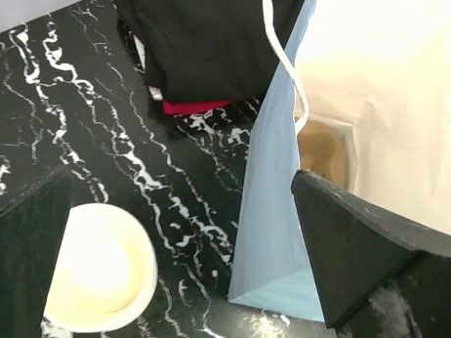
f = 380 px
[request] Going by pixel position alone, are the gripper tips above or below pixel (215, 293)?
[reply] above
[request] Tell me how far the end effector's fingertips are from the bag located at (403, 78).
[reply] around 27.3 cm
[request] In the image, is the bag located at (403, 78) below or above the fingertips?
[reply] above
